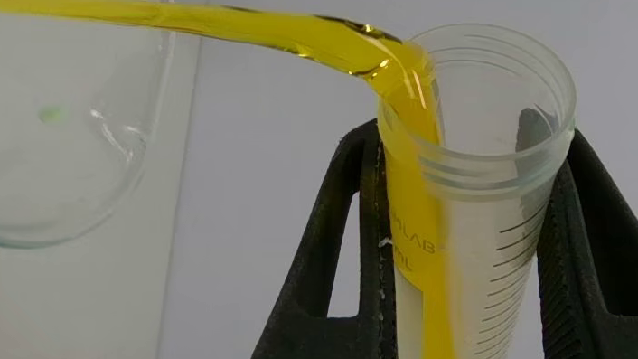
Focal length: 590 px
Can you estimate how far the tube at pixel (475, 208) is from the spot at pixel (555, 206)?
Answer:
Somewhere around 16 mm.
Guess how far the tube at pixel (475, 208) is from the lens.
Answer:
Maybe 97 mm.
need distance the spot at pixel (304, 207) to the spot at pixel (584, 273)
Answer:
Around 281 mm, point to point.
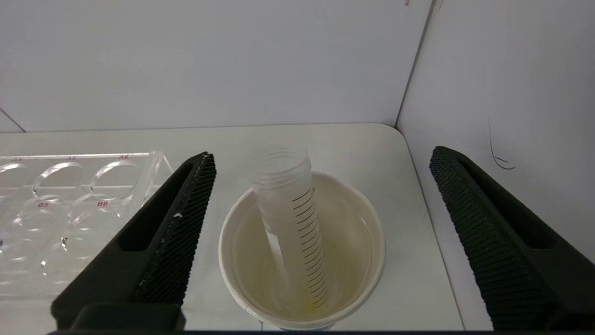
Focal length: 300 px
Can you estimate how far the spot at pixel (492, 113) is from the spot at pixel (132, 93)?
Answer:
Somewhere around 292 mm.
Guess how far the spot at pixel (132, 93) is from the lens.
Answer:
Maybe 285 mm.
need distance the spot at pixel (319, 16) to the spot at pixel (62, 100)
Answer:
Around 256 mm, point to point.
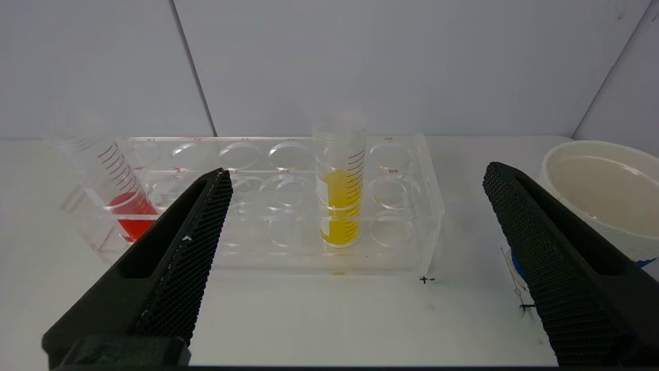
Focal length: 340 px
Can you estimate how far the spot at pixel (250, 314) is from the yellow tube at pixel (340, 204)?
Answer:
Somewhere around 102 mm.
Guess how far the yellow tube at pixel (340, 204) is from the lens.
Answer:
Maybe 204 mm.
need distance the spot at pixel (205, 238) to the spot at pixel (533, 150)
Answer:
Around 356 mm, point to point.
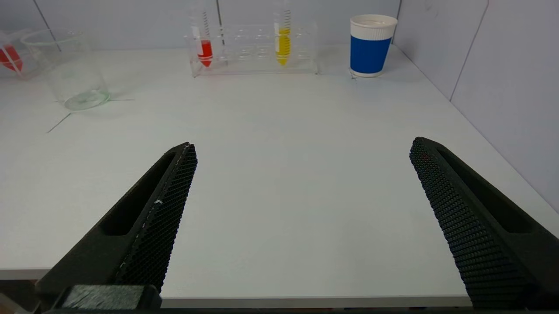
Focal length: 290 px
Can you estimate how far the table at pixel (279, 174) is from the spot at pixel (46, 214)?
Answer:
Somewhere around 235 mm.
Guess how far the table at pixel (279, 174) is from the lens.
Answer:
Maybe 316 mm.
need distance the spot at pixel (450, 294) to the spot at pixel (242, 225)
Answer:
Around 174 mm, point to point.
